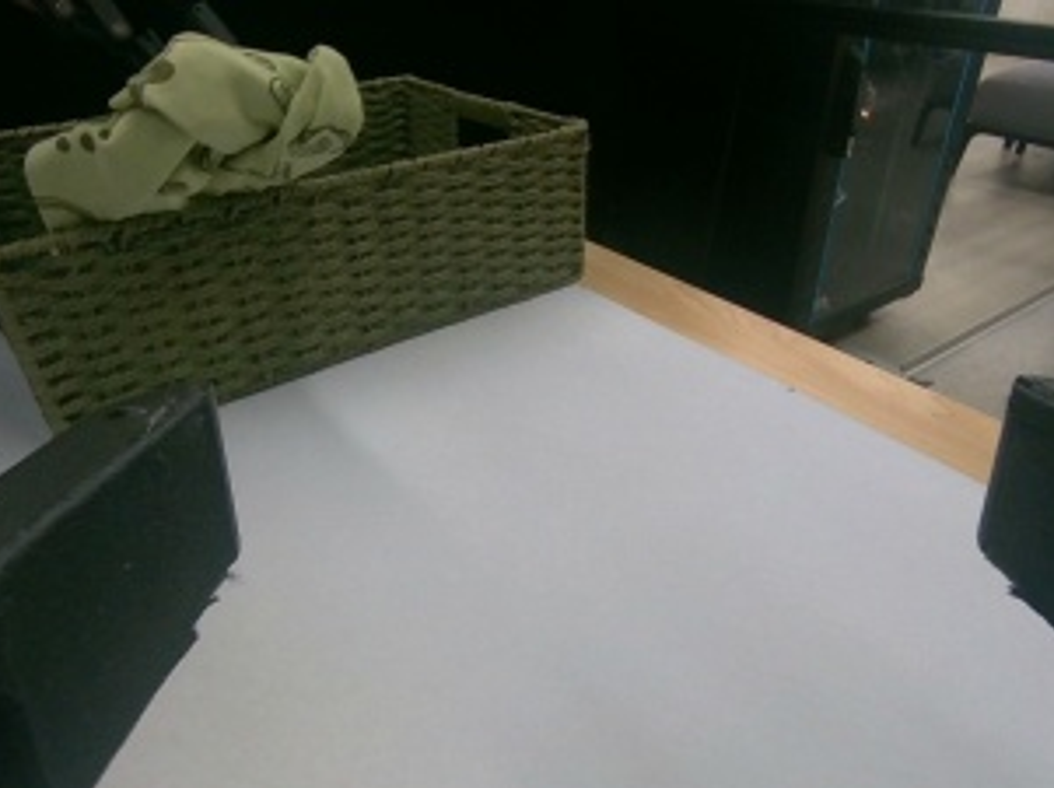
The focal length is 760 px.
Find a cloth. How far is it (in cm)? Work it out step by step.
Position in the image: (208, 117)
Opposite edges: (27, 157), (353, 79)
Span in the image = √((353 - 27)² + (157 - 79)²) = 335 px
Actual span ≈ 15.3 cm
Distance from the camera = focal length × actual span / span in the image = 760 × 15.3 / 335 = 34.7 cm
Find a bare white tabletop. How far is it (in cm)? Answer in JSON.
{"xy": [565, 597], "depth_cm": 33.3}
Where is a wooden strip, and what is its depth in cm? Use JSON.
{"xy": [793, 362], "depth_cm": 54.3}
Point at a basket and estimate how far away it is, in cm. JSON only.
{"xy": [341, 246], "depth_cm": 45.9}
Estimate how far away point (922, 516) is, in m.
0.376
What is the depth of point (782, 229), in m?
1.478
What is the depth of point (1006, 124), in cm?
261.4
